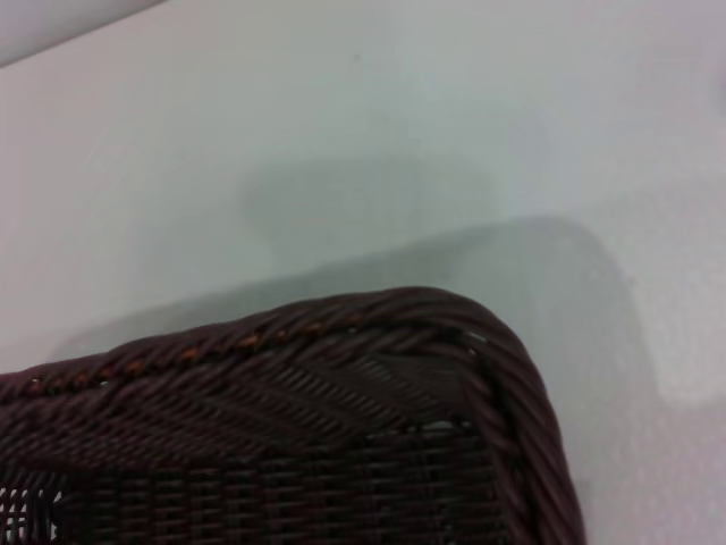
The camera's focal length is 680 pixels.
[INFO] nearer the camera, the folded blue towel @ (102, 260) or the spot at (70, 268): folded blue towel not found
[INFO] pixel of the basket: (342, 432)
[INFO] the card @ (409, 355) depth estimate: card not visible
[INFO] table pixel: (342, 136)
